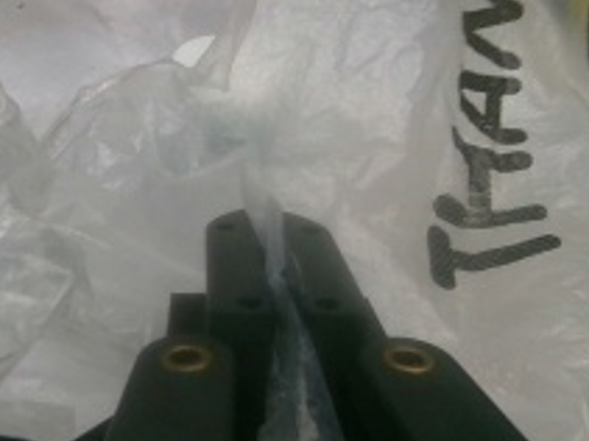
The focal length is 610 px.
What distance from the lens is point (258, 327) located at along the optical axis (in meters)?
0.080

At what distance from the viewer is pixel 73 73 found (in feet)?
0.882

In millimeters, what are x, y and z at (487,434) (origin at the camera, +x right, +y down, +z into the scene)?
(19, 21, 62)

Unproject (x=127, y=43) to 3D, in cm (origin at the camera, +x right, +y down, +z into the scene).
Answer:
(-8.3, -8.7, 29.4)

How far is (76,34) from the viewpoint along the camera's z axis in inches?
11.41

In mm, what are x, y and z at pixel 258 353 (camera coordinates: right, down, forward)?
(-5, 18, 81)

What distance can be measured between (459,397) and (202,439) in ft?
0.093

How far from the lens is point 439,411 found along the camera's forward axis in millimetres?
65

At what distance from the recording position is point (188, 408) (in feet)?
0.205

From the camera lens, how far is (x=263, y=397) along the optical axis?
82 millimetres

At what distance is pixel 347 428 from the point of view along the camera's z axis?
7.6 cm

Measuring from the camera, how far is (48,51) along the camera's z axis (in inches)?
10.89

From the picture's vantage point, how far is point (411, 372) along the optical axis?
7.2 cm
